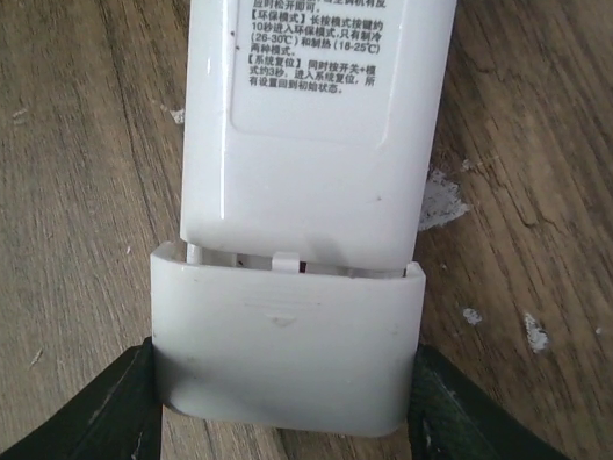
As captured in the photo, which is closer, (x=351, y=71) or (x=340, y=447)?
(x=351, y=71)

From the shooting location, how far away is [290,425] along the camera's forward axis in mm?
92

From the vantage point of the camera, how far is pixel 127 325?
13.1 centimetres

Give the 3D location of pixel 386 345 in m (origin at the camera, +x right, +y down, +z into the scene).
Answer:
(0.015, 0.022, 0.089)

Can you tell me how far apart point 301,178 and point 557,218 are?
0.075 meters

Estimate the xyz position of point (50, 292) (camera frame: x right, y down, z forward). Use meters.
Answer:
(-0.077, 0.019, 0.134)

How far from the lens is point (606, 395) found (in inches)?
4.63

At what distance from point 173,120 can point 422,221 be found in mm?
79

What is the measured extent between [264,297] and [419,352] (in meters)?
0.032

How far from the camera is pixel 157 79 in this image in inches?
5.34

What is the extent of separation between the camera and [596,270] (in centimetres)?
12.0

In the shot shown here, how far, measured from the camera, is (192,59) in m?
0.093

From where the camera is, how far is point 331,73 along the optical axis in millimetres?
88

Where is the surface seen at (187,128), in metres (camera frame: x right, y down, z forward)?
(-0.025, -0.022, 0.095)

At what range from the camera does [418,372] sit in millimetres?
87

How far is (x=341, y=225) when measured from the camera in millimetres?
92

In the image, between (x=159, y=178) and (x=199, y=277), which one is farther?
(x=159, y=178)

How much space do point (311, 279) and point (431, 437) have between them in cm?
3.5

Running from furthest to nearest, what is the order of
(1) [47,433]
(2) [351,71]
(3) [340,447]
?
(3) [340,447] → (2) [351,71] → (1) [47,433]

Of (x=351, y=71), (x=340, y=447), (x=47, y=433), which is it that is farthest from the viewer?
(x=340, y=447)

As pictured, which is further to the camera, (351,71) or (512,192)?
(512,192)

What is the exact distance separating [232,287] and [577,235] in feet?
0.304

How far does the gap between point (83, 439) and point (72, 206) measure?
9.1 centimetres
